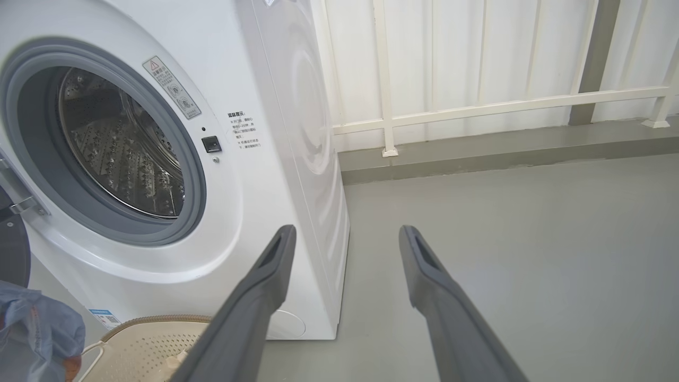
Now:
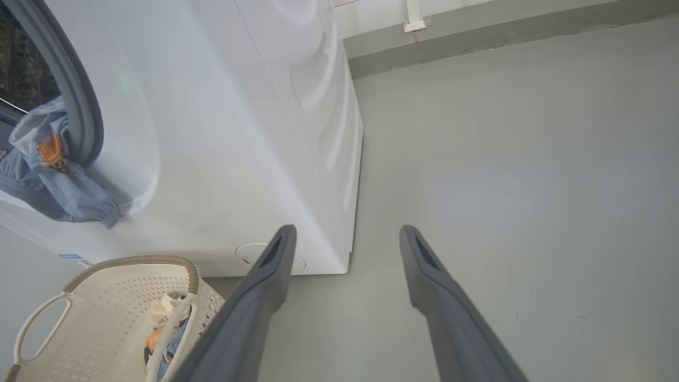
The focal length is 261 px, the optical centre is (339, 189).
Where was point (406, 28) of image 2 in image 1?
[384, 154]
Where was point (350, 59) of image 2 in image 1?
[342, 171]
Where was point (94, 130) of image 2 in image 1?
[194, 222]
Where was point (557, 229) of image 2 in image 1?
[483, 312]
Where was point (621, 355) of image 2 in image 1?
out of view
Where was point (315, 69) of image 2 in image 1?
[326, 194]
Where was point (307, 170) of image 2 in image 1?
[319, 258]
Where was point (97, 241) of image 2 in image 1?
[140, 299]
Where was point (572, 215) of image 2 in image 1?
[493, 301]
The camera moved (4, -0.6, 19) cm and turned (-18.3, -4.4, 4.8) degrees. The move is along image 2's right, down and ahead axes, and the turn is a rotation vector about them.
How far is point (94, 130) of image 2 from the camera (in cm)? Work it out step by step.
Match in image 1: (194, 222)
Lens distortion: too large to triangulate
Estimated depth ≈ 25.1 cm
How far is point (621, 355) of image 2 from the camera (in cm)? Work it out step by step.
Match in image 1: out of view, so can't triangulate
Estimated depth ≈ 25.5 cm
